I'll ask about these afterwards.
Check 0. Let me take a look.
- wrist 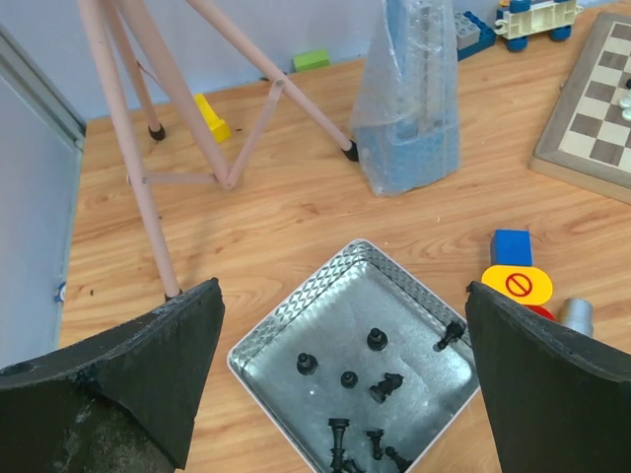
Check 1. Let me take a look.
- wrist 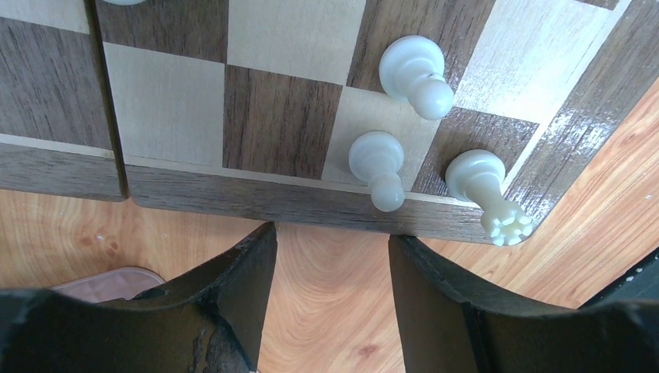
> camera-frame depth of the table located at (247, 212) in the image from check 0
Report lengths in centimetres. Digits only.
51.1
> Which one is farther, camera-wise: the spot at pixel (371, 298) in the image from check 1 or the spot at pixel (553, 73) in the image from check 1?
spot at pixel (371, 298) in the image from check 1
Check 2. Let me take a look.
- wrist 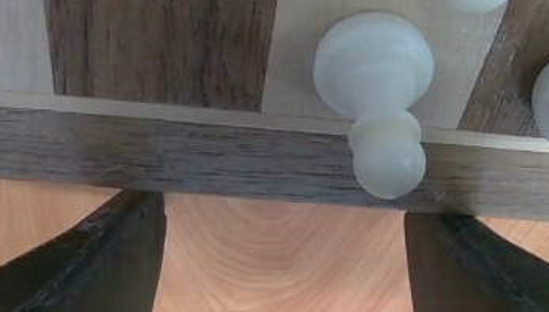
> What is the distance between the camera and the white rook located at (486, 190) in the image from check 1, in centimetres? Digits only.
9.8
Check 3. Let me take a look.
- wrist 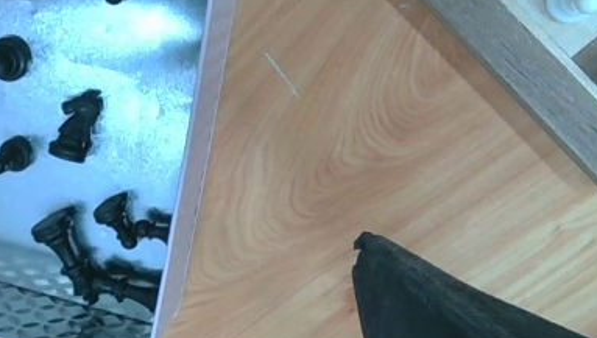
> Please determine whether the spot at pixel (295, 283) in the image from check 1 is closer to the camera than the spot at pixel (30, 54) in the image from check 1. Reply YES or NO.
NO
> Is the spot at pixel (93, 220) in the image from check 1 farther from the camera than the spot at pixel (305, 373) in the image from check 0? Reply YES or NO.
NO
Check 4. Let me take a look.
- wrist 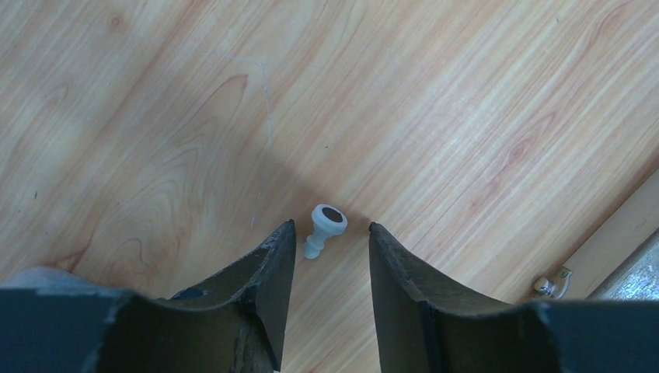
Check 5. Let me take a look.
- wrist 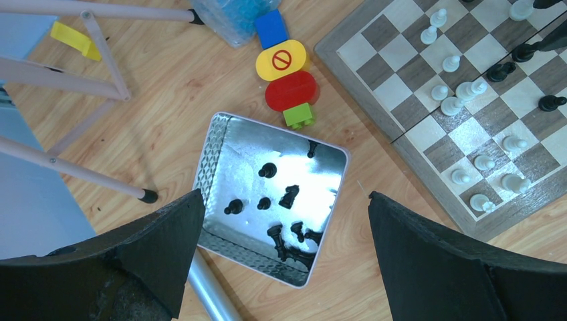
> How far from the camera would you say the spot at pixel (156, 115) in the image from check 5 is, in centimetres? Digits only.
42.6
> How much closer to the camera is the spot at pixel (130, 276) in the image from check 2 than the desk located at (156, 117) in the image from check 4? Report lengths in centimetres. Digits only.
2.5
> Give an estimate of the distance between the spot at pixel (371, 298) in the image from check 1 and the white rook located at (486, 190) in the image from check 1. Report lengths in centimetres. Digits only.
11.3
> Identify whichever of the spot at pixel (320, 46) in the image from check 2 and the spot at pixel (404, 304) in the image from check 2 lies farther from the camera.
spot at pixel (404, 304) in the image from check 2
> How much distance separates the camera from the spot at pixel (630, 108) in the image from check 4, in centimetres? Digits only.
14.5
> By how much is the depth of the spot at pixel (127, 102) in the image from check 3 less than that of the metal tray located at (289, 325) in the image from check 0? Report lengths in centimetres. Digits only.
13.8
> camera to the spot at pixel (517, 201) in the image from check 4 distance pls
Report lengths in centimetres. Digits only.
15.3
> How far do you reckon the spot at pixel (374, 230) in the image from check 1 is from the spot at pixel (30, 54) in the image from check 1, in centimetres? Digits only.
11.3
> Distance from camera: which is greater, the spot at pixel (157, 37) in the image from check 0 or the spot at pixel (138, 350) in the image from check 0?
spot at pixel (157, 37) in the image from check 0
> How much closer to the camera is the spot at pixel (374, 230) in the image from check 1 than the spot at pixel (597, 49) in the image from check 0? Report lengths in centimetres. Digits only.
39.5
